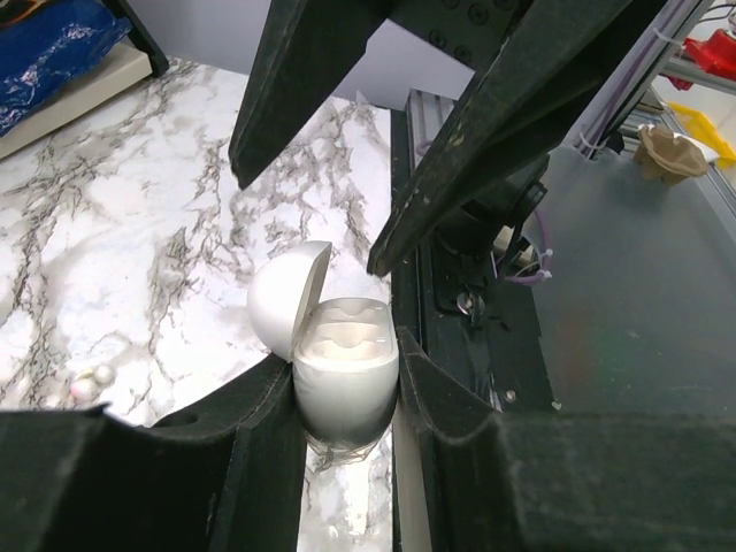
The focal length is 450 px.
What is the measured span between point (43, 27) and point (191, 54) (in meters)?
0.228

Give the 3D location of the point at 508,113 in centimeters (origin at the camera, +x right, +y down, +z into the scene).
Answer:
(3.0, -3.6, 9.7)

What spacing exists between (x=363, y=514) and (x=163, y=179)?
36.9 cm

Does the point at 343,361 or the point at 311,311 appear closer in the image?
the point at 343,361

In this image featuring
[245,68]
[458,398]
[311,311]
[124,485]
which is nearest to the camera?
[124,485]

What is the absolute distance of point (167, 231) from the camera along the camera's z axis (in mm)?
422

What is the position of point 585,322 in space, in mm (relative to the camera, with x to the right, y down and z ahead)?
(234, 45, 488)

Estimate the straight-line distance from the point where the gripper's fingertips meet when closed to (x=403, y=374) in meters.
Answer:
0.048

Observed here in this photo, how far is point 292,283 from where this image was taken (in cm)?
9.8

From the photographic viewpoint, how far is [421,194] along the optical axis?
106 millimetres

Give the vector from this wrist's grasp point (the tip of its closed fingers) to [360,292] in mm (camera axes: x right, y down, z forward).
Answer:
(-4, -8, 289)

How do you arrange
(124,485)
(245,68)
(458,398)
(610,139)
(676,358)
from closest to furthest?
(124,485) < (458,398) < (676,358) < (245,68) < (610,139)

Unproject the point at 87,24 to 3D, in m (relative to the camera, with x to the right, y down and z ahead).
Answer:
(-0.283, -0.256, 0.445)

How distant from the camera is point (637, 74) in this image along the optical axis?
0.621 m

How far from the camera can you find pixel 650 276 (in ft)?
1.859

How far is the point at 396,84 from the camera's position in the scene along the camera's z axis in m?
0.680

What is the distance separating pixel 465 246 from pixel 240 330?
24.6 cm

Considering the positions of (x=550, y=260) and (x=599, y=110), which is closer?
(x=550, y=260)

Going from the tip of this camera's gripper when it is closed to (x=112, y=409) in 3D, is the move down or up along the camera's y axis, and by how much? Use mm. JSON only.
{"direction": "down", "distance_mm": 72}

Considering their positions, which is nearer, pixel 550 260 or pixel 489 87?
pixel 489 87

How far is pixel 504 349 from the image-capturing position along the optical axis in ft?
1.435

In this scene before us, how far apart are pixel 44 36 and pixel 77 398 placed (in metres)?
0.355

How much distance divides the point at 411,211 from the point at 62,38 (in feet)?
1.640

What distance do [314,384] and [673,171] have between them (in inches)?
30.88

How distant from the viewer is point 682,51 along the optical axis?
1.141 meters

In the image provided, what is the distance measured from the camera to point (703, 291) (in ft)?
1.890

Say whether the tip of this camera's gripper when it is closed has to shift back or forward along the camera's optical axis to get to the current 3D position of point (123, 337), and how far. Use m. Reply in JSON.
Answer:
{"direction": "forward", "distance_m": 0.201}
